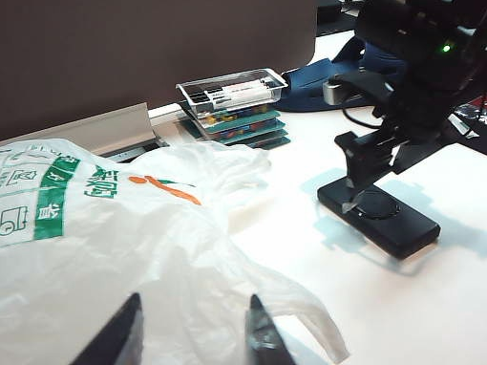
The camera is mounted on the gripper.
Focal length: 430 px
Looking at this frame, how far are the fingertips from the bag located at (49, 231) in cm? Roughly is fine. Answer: 27 cm.
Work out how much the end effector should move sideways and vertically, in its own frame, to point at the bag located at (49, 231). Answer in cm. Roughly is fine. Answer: Left: 13 cm, down: 14 cm.
